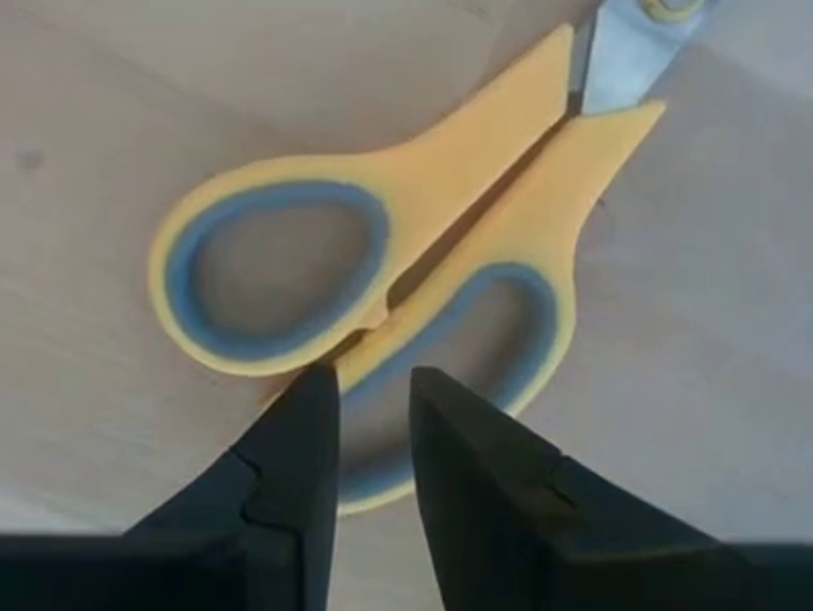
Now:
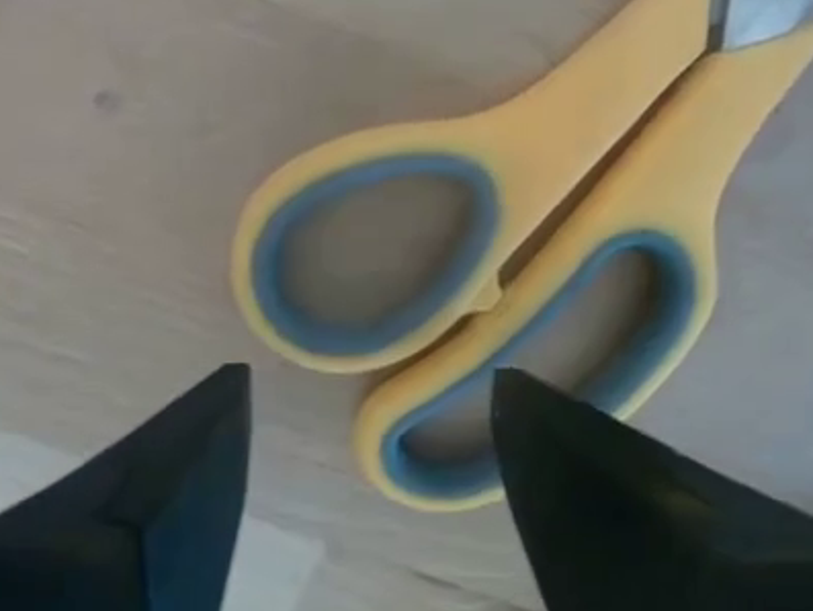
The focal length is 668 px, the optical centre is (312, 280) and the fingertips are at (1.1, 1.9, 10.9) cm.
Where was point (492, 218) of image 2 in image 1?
[383, 244]
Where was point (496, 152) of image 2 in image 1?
[389, 186]
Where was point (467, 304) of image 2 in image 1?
[357, 321]
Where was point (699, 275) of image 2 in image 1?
[560, 305]
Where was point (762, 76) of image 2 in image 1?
[612, 140]
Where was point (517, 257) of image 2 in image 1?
[402, 283]
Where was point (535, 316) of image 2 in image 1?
[420, 333]
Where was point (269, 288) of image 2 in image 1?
[182, 296]
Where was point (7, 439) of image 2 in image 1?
out of view
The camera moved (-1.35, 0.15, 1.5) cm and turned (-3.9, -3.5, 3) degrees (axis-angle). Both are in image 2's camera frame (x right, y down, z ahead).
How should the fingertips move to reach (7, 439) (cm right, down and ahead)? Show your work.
In image 1: out of view, so can't triangulate
Estimated depth ≈ 13.8 cm
Right of the camera = (x - centre x) · depth / focal length = (7 - 312) · 13.8 / 668 = -6.3 cm
Down from the camera = (y - centre y) · depth / focal length = (439 - 280) · 13.8 / 668 = 3.3 cm
Offset = (right, down, depth) - fingertips = (-6.3, 3.3, 13.8) - (1.1, 1.9, 10.9) = (-7.4, 1.4, 2.9) cm
Between the fingers? no
